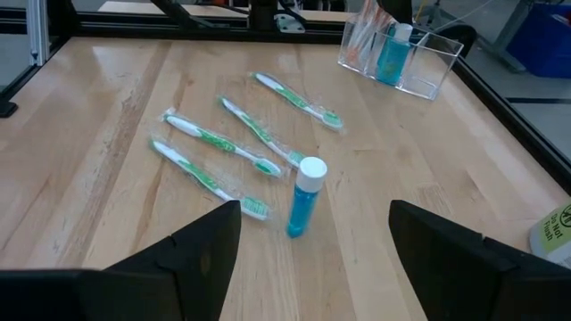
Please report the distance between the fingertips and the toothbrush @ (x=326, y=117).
I estimate 0.307 metres.
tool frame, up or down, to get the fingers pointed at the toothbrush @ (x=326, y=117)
Move down.
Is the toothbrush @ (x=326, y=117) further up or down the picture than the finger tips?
In the picture, the toothbrush @ (x=326, y=117) appears further up.
